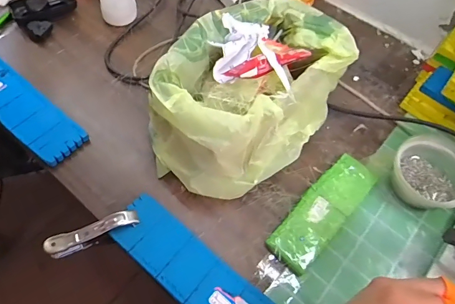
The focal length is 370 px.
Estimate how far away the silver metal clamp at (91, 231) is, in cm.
46.9
